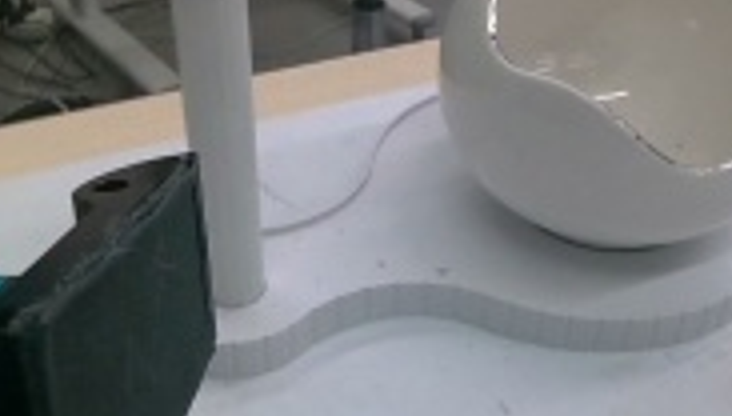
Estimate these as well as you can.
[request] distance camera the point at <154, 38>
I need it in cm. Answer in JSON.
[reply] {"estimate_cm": 192.0}
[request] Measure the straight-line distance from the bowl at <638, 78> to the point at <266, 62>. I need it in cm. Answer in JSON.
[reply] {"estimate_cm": 154.5}
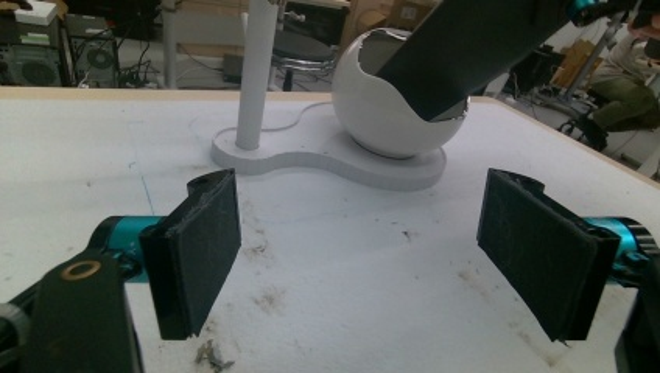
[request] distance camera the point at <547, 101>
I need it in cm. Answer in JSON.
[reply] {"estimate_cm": 357.2}
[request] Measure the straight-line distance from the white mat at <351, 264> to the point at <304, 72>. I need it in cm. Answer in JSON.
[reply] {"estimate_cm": 98.4}
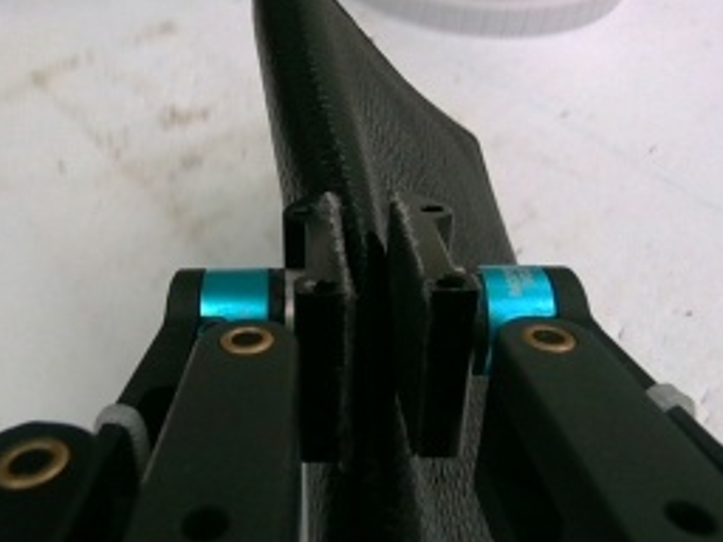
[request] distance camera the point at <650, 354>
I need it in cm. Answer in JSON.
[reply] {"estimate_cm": 19.4}
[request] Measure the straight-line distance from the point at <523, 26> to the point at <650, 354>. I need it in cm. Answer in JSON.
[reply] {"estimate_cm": 18.6}
